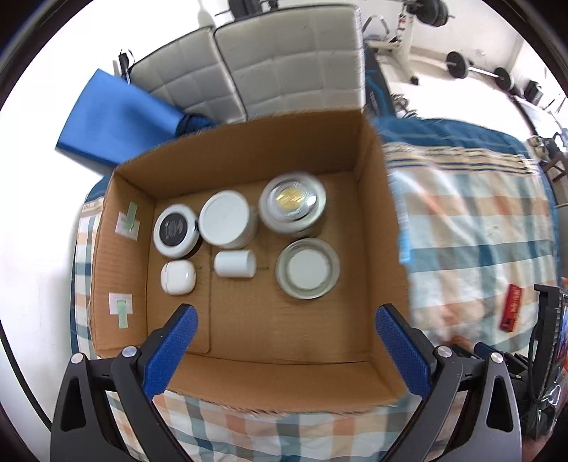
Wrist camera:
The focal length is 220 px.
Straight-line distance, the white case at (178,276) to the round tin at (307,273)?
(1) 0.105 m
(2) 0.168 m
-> 2
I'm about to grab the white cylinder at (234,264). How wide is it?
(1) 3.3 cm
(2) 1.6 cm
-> 1
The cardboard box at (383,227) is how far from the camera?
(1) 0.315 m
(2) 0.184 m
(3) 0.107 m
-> 2
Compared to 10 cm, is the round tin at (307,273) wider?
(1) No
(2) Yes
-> 1
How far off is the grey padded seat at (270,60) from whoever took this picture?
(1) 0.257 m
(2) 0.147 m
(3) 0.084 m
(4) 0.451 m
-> 4
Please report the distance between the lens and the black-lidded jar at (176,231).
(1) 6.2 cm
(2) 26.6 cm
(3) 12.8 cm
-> 2
